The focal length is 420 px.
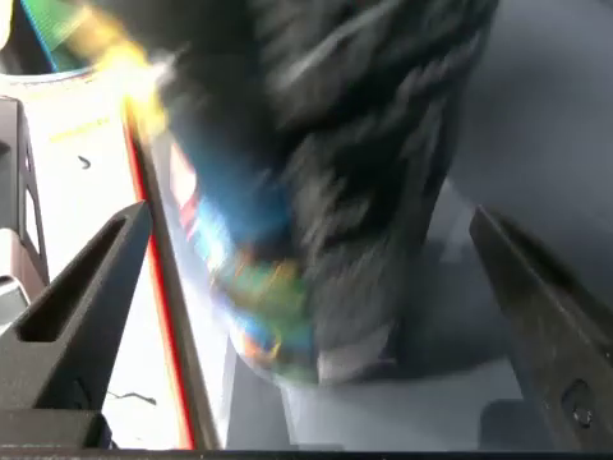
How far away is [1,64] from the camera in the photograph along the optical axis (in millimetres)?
135

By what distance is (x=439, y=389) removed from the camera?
0.527ft

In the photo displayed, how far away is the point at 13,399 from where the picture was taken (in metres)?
0.062

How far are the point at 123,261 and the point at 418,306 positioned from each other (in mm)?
124

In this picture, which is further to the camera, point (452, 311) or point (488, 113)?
point (488, 113)

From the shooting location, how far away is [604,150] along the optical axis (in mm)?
221

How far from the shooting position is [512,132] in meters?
0.232

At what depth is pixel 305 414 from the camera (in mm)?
157

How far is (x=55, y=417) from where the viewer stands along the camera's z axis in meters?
0.058

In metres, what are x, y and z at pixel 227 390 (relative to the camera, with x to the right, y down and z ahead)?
(-0.031, 0.063, 0.163)

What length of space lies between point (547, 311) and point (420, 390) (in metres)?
0.084

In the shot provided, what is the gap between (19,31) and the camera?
129 millimetres

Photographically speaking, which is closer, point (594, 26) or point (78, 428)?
point (78, 428)

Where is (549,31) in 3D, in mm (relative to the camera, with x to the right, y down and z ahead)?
(159, -130, 282)

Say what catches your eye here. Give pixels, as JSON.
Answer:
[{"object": "can", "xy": [323, 192]}]

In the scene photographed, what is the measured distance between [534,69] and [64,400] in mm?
290

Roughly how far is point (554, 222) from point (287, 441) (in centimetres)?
15.2

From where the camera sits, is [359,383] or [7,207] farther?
[7,207]
